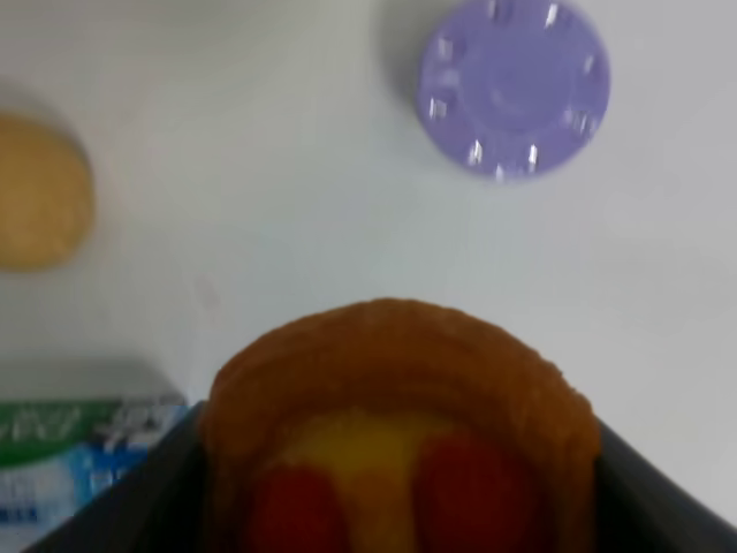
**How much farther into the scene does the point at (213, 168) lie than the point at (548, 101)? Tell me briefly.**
I'd say 2.0 inches.

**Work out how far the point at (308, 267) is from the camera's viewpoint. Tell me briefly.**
13.1 inches.

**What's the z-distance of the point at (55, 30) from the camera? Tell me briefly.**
Depth: 12.1 inches.

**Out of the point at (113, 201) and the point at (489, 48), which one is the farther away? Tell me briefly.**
The point at (113, 201) sits farther back.

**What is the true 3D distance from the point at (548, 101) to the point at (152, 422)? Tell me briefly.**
About 8.5 inches, straight-line.

